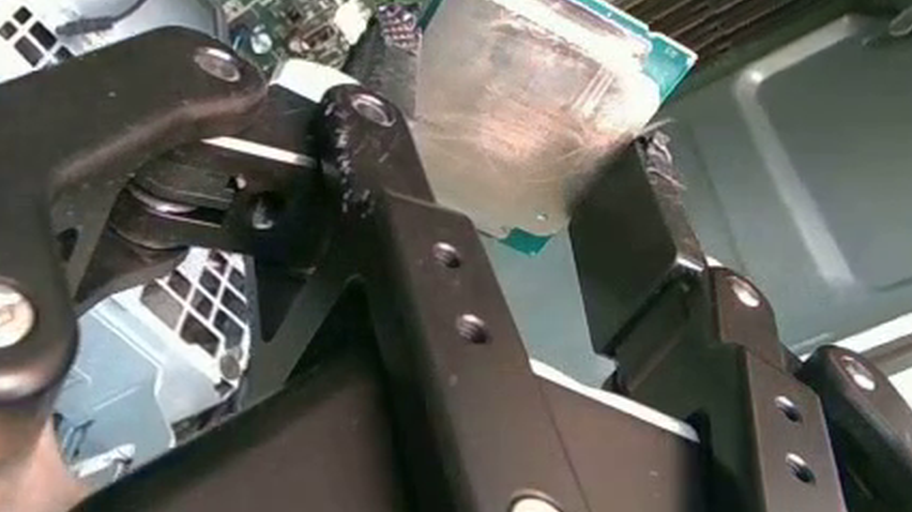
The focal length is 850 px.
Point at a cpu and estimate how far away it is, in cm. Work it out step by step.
Position in the image: (527, 86)
Edges: (417, 45), (609, 153)
Size in the image = sqrt((609 - 417)**2 + (153 - 45)**2) = 220 px
Real size ~ 3.9 cm
Depth = focal length * real size / size in the image = 850 * 3.9 / 220 = 15.1 cm
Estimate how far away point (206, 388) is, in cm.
33.6
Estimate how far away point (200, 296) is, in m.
0.35
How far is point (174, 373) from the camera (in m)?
0.33
